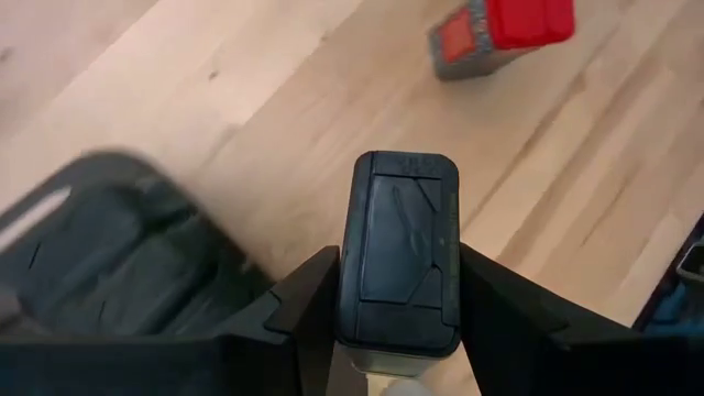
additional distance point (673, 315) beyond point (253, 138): 11.1 centimetres.
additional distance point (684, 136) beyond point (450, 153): 8.8 centimetres.
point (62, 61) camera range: 22.0 centimetres.
